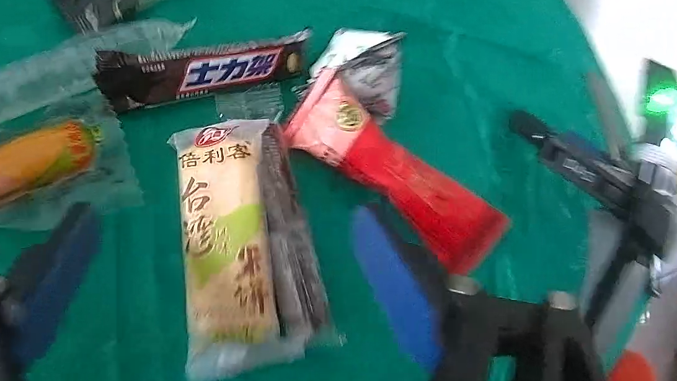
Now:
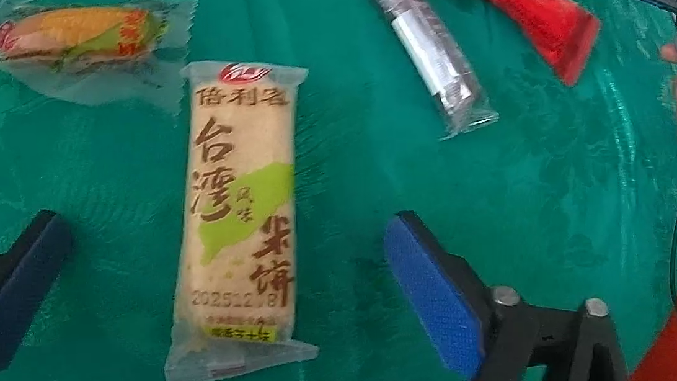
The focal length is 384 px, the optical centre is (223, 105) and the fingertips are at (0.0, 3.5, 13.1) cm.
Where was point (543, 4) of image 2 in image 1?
[442, 213]
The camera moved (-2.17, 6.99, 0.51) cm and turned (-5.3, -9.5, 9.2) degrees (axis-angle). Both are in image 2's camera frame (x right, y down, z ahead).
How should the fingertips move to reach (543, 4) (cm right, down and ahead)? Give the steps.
Match in image 1: (442, 213)
Lens distortion: too large to triangulate
Depth by eye ≈ 13.9 cm
Right of the camera ≈ 16.2 cm
Down from the camera ≈ -5.1 cm
Offset = (right, down, depth) − fingertips = (16.2, -5.1, 13.9) − (0.0, 3.5, 13.1) = (16.2, -8.6, 0.8) cm
Between the fingers? no
